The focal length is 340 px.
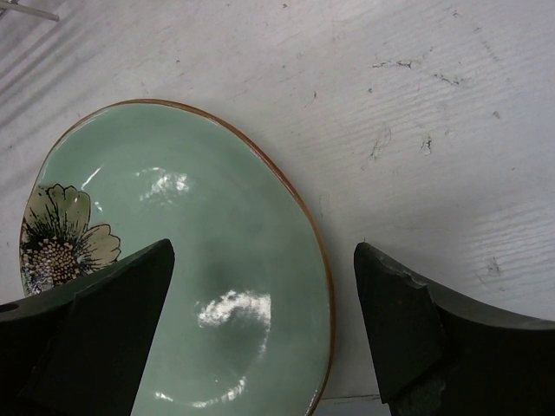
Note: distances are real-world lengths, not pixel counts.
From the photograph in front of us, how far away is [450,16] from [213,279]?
163 millimetres

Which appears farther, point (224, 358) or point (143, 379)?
point (143, 379)

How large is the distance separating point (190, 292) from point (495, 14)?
7.50 inches

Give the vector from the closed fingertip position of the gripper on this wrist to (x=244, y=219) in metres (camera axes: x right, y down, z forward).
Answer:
(-0.011, -0.013, 0.026)

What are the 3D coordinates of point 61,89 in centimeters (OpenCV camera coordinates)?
(-13.7, -7.8, 21.2)

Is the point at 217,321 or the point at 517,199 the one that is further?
the point at 217,321

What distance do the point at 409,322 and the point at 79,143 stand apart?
7.49 inches

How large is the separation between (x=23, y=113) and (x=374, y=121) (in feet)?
0.76

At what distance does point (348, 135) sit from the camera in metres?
0.15

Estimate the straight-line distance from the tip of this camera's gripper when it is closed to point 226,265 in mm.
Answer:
41

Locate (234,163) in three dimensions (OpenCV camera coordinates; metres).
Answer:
(-0.022, -0.025, 0.174)

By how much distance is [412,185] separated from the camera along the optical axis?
144mm

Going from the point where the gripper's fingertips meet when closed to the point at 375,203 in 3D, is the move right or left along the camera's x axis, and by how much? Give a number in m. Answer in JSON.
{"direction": "right", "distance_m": 0.049}

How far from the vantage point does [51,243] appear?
0.21 metres

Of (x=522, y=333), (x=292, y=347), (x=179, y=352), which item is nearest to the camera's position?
(x=522, y=333)

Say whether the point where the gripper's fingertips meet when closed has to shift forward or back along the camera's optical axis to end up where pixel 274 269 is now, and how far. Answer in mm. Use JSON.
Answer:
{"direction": "forward", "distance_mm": 23}

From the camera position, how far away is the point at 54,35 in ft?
0.69

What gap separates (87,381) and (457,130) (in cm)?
15.1

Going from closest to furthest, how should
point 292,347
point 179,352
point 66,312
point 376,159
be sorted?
point 66,312
point 376,159
point 292,347
point 179,352

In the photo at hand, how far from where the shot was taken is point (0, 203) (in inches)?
9.75

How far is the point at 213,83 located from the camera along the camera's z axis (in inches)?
6.81

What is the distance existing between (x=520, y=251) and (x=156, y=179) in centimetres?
17.9

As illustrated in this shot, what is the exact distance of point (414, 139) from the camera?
142 millimetres

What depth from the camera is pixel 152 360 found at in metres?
0.21

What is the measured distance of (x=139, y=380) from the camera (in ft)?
0.38

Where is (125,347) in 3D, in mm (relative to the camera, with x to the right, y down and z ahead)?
(-47, 41, 103)
